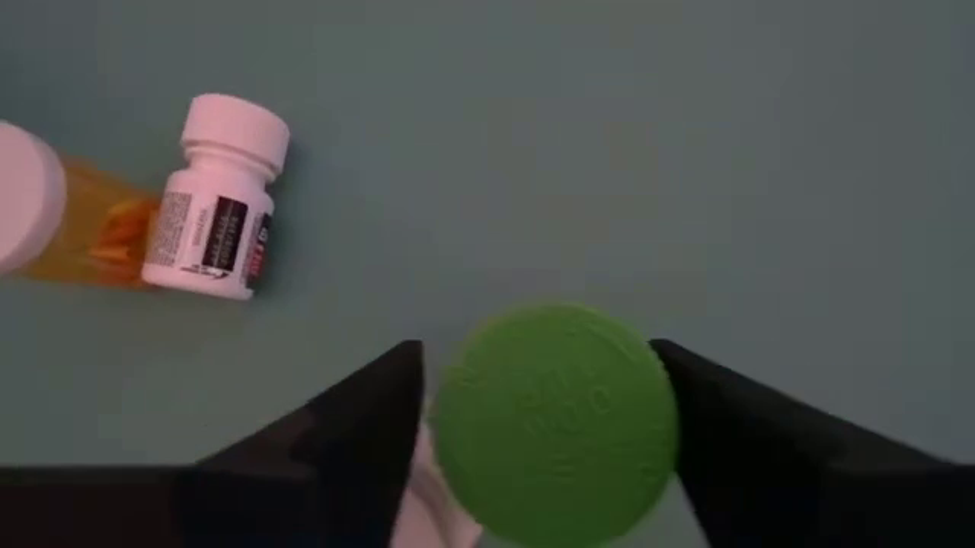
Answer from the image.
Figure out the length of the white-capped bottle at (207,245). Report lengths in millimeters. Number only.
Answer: 71
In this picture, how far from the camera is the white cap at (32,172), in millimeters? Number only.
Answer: 133
